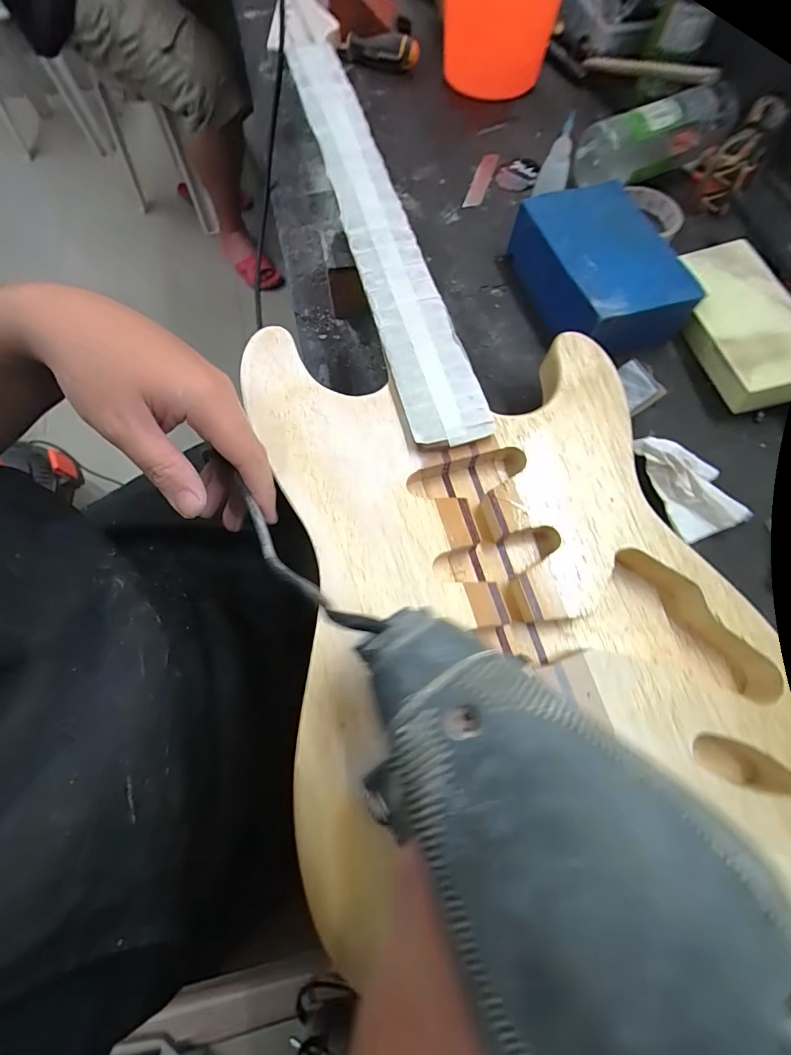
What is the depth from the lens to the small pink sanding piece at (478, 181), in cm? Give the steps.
Opposite edges: (493, 154), (469, 208)
Actual size across the line of sight ~ 6.9 cm
Apparent size = sqrt((493 - 469)**2 + (208 - 154)**2) = 59 px
Focal length ~ 420 px
Depth = focal length * actual size / apparent size = 420 * 6.9 / 59 = 49.1 cm
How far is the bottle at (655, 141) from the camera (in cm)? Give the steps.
Opposite edges: (571, 169), (738, 109)
Actual size across the line of sight ~ 19.3 cm
Apparent size = sqrt((738 - 571)**2 + (169 - 109)**2) = 177 px
Depth = focal length * actual size / apparent size = 420 * 19.3 / 177 = 45.8 cm
